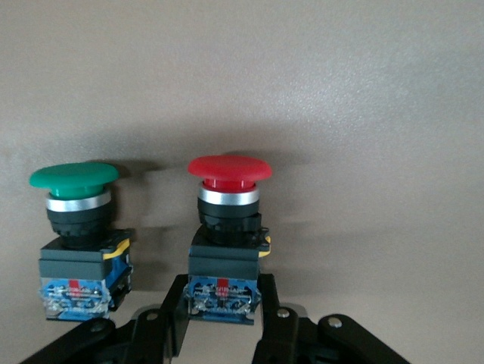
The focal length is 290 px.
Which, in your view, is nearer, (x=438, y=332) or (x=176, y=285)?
(x=176, y=285)

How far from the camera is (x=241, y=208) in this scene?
136 mm

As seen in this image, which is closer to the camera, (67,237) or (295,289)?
(67,237)

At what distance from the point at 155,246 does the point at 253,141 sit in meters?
0.084

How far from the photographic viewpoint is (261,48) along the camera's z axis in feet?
0.487

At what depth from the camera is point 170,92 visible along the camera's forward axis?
155 millimetres

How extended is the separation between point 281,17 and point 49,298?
18.5cm

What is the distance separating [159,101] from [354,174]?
11.2cm

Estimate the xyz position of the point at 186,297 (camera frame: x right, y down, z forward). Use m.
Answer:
(-0.029, 0.056, 0.144)

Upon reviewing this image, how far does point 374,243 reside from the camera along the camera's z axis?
6.46 inches

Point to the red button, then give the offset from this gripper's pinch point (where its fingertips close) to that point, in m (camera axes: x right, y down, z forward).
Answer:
[229,171], offset (0.004, -0.065, -0.031)

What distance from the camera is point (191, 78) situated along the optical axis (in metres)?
0.153

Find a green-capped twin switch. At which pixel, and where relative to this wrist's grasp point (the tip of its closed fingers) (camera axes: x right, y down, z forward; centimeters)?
[74,175], offset (-7.0, -6.3, -2.4)

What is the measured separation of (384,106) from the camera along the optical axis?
15.0cm

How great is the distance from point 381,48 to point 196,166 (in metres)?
0.109

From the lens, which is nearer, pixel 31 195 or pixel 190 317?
pixel 190 317

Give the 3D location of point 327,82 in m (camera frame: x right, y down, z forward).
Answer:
(0.043, -0.051, 0.150)

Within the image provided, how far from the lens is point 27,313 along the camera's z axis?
7.25 inches

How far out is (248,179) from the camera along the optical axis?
0.441ft
